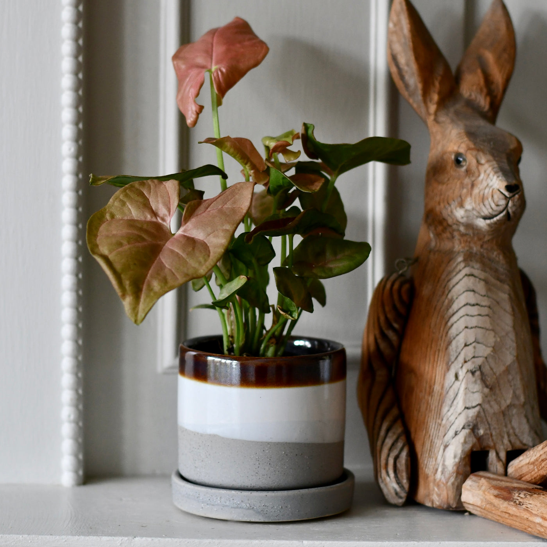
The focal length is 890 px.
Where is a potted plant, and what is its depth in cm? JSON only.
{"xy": [255, 351], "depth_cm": 68.9}
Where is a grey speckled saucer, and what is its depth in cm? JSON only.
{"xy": [263, 501], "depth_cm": 65.4}
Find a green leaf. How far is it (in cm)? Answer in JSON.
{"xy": [154, 240], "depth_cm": 56.7}
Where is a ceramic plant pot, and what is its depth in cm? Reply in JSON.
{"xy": [262, 433], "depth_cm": 65.5}
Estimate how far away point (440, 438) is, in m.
0.686
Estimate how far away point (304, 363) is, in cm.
66.2
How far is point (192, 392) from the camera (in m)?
0.676
